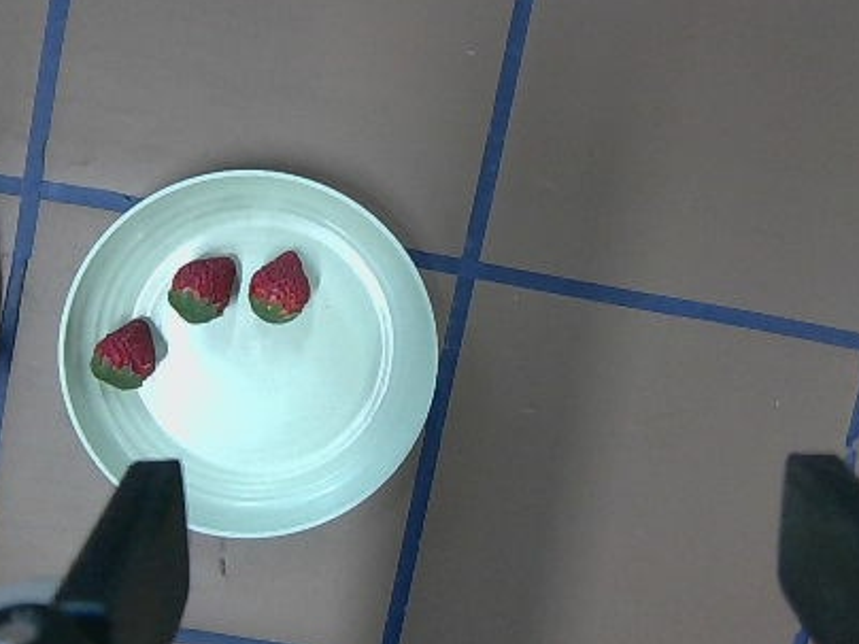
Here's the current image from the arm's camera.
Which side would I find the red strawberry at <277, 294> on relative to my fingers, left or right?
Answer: Left.
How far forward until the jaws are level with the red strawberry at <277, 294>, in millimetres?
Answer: About 346 millimetres.
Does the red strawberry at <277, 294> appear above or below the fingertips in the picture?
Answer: Above.
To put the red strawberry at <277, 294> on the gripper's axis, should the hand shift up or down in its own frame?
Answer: Down.
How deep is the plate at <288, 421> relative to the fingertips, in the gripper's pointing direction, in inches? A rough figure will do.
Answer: About 14 inches.
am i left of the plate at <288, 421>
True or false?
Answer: False.
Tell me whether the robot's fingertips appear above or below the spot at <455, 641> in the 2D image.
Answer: Above.
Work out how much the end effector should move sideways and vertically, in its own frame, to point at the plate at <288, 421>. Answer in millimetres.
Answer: 87 millimetres to the left, then 140 millimetres down.
